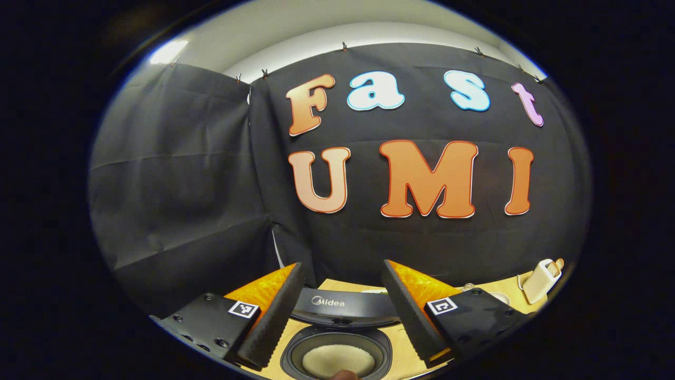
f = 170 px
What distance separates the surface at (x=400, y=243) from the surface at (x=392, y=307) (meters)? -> Approximately 0.505 meters.
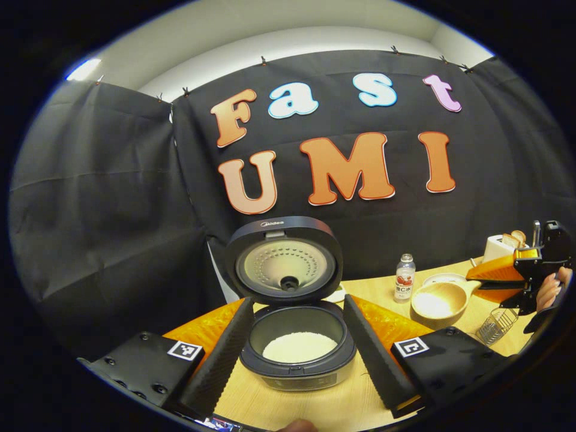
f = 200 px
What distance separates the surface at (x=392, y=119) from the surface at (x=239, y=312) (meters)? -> Approximately 0.863 meters.
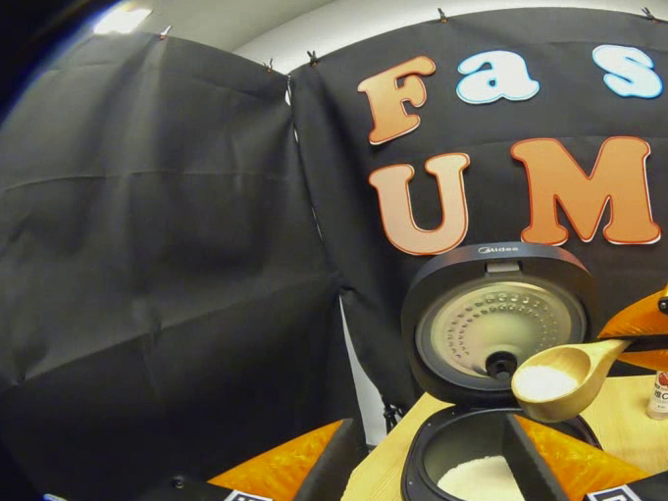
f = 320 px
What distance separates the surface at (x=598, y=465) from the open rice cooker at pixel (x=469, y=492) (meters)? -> Approximately 0.357 meters.
